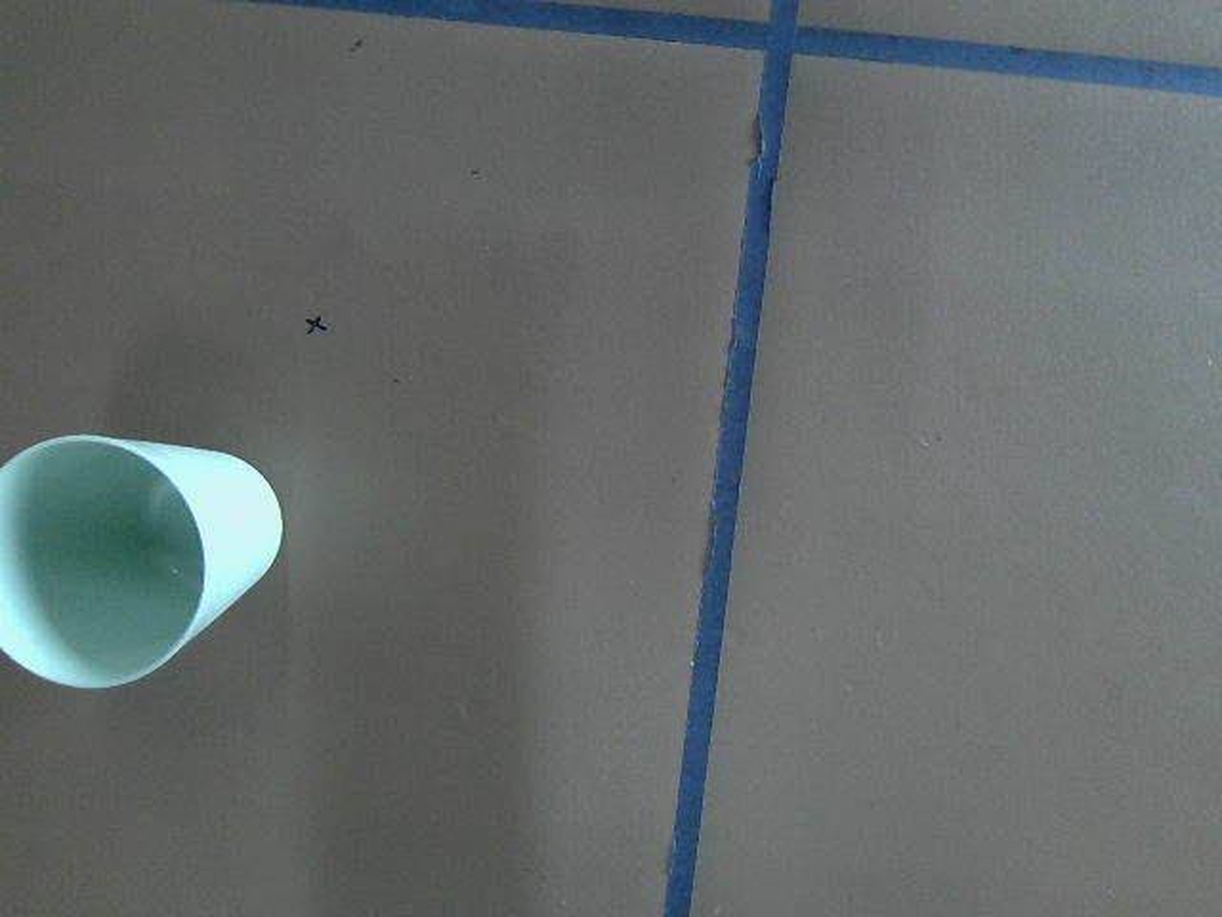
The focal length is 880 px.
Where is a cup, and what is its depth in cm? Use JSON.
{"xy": [134, 539], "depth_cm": 33.4}
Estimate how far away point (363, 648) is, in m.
0.348
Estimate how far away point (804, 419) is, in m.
0.339
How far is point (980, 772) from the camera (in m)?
0.347
